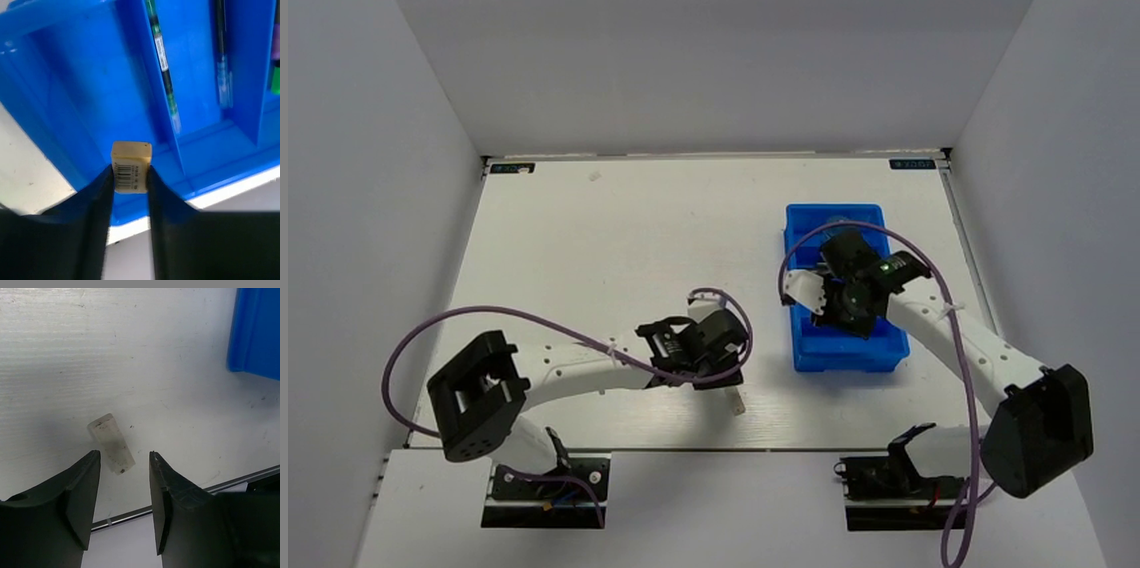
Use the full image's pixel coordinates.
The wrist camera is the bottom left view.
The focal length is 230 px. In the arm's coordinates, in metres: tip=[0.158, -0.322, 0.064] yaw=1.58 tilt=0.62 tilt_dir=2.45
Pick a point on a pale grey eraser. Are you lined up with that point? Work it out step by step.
Pale grey eraser: at (111, 443)
Where the gripper would land if lowered straight down: (104, 431)
Gap right in the image: about 0.006 m
Gap up in the image: about -0.012 m
Image right, in the arm's axes = (cos(yaw), sin(yaw)) = (cos(1.58), sin(1.58)) = (-0.009, 1.000)
Image up, in the arm's axes = (-sin(yaw), cos(yaw)) = (-1.000, -0.009)
Move = gap right * image right + gap up * image up = 0.006 * (-0.009, 1.000) + (-0.012) * (-1.000, -0.009) = (0.012, 0.006) m
New position = tip + move = (0.158, -0.322) + (0.012, 0.006) = (0.170, -0.316) m
Length of the move = sqrt(0.012^2 + 0.006^2) = 0.013 m
Lined up (within 0.02 m)? 0.013 < 0.02, so yes
